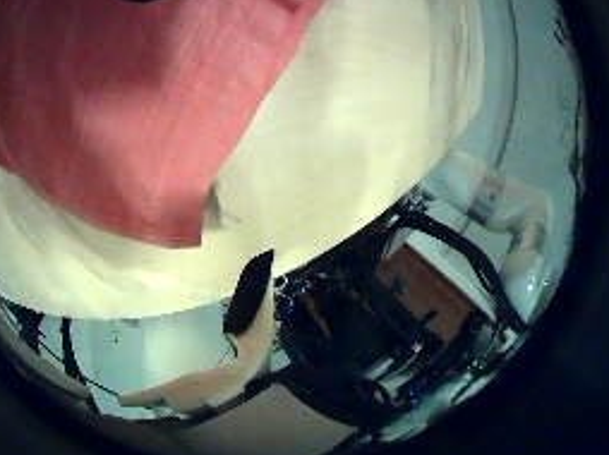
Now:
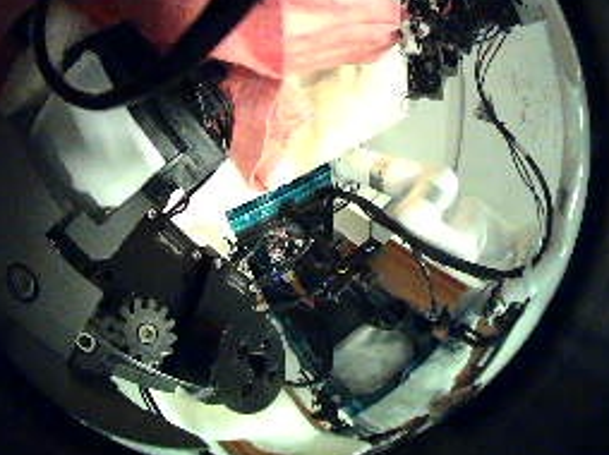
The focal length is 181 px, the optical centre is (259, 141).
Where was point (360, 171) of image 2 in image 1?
[462, 190]
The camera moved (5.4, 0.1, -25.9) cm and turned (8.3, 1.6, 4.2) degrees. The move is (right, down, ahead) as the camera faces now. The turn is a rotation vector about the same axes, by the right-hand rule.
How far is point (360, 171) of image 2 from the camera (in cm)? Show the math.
Match in image 1: (462, 190)
Lens distortion: too large to triangulate
Depth by eye ≈ 42.9 cm
